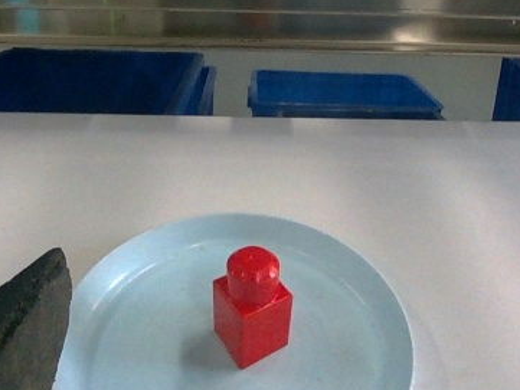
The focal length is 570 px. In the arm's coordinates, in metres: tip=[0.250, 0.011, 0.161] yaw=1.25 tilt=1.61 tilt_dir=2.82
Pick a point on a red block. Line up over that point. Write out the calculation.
Red block: at (251, 307)
Spot straight below the gripper: below the image
Error right in the image ≈ -0.011 m
Error up in the image ≈ 0.130 m
Image right, in the arm's axes = (cos(yaw), sin(yaw)) = (cos(1.25), sin(1.25)) = (0.315, 0.949)
Image up, in the arm's axes = (-sin(yaw), cos(yaw)) = (-0.949, 0.315)
Move = error right · image right + error up · image up = -0.011 · (0.315, 0.949) + 0.130 · (-0.949, 0.315) = (-0.127, 0.031) m
Goal = tip + move = (0.250, 0.011) + (-0.127, 0.031) = (0.123, 0.042) m
Distance to move = √((-0.127)² + 0.031²) = 0.131 m
Lined up before moving (within 0.02 m)? 0.131 ≥ 0.02, so no
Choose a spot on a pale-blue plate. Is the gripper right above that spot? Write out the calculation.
Pale-blue plate: at (149, 361)
Spot straight below the gripper: below the image
Error right in the image ≈ -0.063 m
Error up in the image ≈ 0.126 m
Image right, in the arm's axes = (cos(yaw), sin(yaw)) = (cos(1.25), sin(1.25)) = (0.315, 0.949)
Image up, in the arm's axes = (-sin(yaw), cos(yaw)) = (-0.949, 0.315)
Move = error right · image right + error up · image up = -0.063 · (0.315, 0.949) + 0.126 · (-0.949, 0.315) = (-0.139, -0.020) m
Goal = tip + move = (0.250, 0.011) + (-0.139, -0.020) = (0.111, -0.009) m
Distance to move = √((-0.139)² + (-0.020)²) = 0.140 m
Lined up (within 0.02 m)? 0.140 ≥ 0.02, so no
